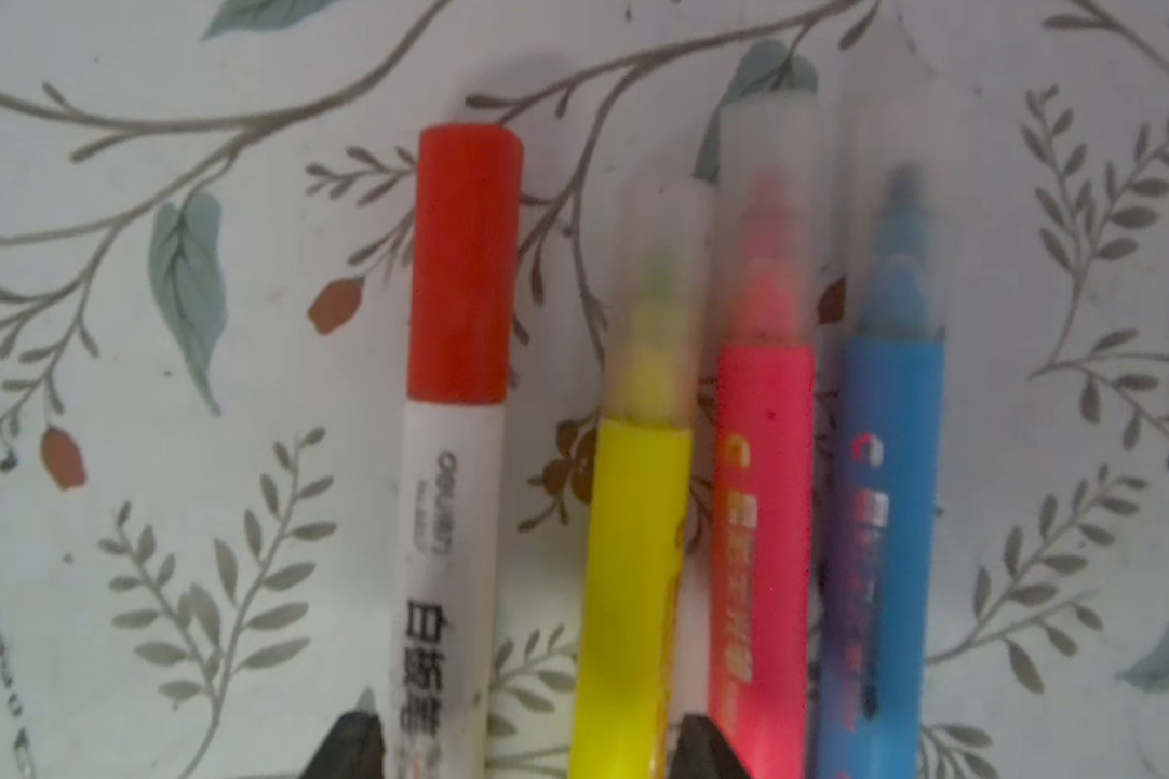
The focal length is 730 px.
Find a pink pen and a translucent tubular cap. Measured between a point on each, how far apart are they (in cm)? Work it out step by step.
Pink pen: at (761, 332), depth ~ 11.0 cm
Translucent tubular cap: at (653, 373), depth ~ 11.0 cm
Gap across the image ~ 1.7 cm
Depth gap = 11.0 - 11.0 = 0.0 cm
Total distance = sqrt(gap across the image**2 + depth gap**2) = sqrt(1.7**2 + 0.0**2) = 1.7 cm
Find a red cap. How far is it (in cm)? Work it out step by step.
Pixel: (465, 238)
Opposite edges: (414, 261), (516, 266)
Size in the image = sqrt((516 - 414)**2 + (266 - 261)**2) = 102 px
Real size ~ 1.5 cm
Depth = focal length * real size / size in the image = 730 * 1.5 / 102 = 10.7 cm
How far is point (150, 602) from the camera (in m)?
0.120
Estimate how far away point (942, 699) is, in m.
0.127
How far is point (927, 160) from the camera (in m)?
0.117
